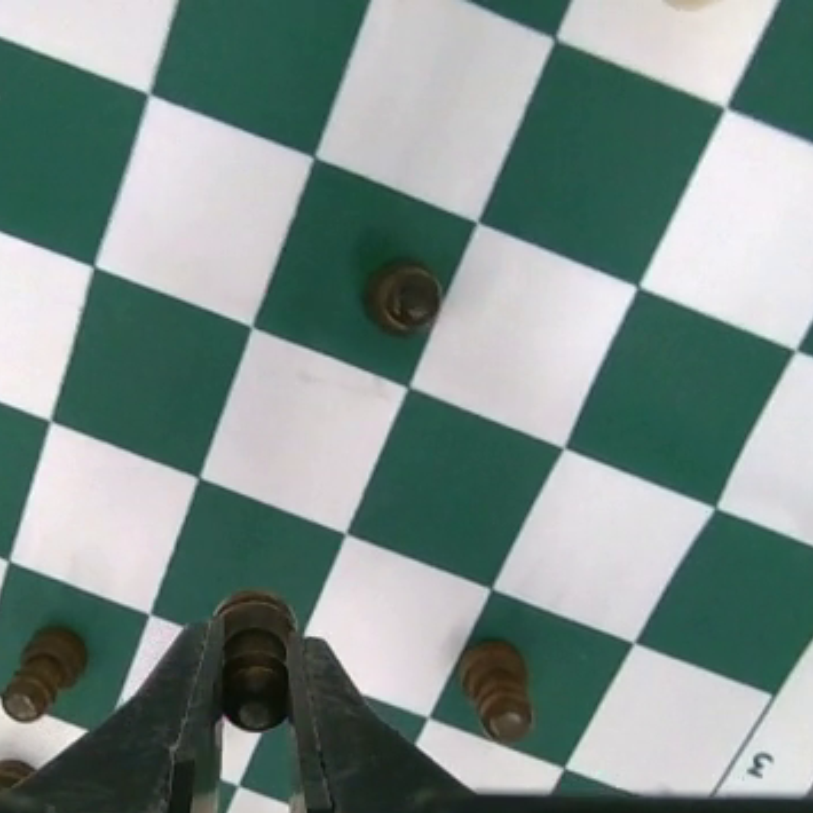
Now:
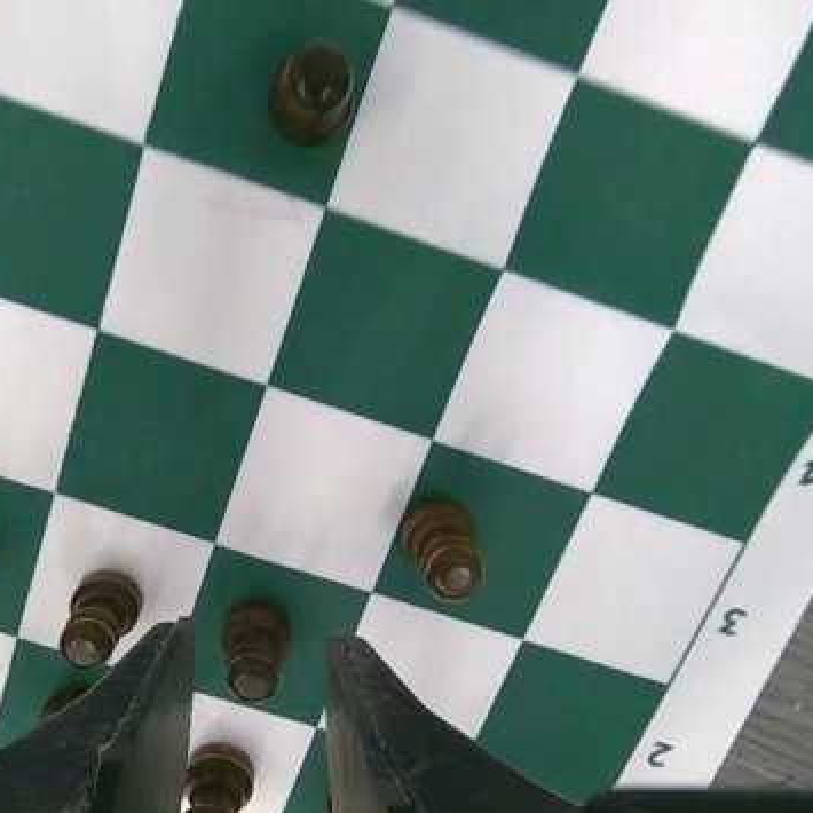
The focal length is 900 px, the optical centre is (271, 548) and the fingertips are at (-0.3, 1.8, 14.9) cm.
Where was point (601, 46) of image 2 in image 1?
[660, 265]
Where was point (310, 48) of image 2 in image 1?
[406, 273]
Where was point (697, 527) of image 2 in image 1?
[730, 679]
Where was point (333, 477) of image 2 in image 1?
[400, 616]
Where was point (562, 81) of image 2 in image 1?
[624, 291]
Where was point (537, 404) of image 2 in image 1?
[588, 565]
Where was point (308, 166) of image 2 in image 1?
[394, 351]
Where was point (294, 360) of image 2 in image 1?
[371, 514]
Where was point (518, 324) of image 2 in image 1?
[575, 495]
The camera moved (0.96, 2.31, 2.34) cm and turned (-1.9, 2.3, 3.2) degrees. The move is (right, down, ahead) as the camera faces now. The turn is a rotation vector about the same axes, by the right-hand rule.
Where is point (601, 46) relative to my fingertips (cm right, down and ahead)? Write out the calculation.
In image 1: (660, 265)
Lens distortion: small
Corrected for the turn = (660, 265) rotated by (1.9, -2.3, -3.2) degrees = (605, 216)
Shift in y = 216 - 46 = 170 px
Pixels from centre = 216 - 548 = -332 px
Depth = (focal length * move down - pixels from centre * move ahead) / shift = (900 * 2.31 - (-332) * 2.34) / 170 = (2079 - (-776.88)) / 170 = 2855.88 / 170 = 16.8 cm
Right of the camera = (x - centre x) * depth / focal length = (601 - 271) * 16.8 / 900 = 6.2 cm
Down from the camera = (y - centre y) * depth / focal length = (46 - 548) * 16.8 / 900 = -9.4 cm
Offset = (right, down, depth) - fingertips = (6.2, -9.4, 16.8) - (-0.3, 1.8, 14.9) = (6.5, -11.2, 1.9) cm
Would the fingertips close on that exact spot? no
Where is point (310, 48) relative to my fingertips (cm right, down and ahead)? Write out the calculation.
In image 1: (406, 273)
Lens distortion: small
Corrected for the turn = (406, 273) rotated by (1.9, -2.3, -3.2) degrees = (354, 235)
Shift in y = 235 - 48 = 187 px
Pixels from centre = 235 - 548 = -313 px
Depth = (focal length * move down - pixels from centre * move ahead) / shift = (900 * 2.31 - (-313) * 2.34) / 187 = (2079 - (-732.42)) / 187 = 2811.42 / 187 = 15.0 cm
Right of the camera = (x - centre x) * depth / focal length = (310 - 271) * 15.0 / 900 = 0.7 cm
Down from the camera = (y - centre y) * depth / focal length = (48 - 548) * 15.0 / 900 = -8.3 cm
Offset = (right, down, depth) - fingertips = (0.7, -8.3, 15.0) - (-0.3, 1.8, 14.9) = (1.0, -10.1, 0.1) cm
Would the fingertips close on that exact spot? no
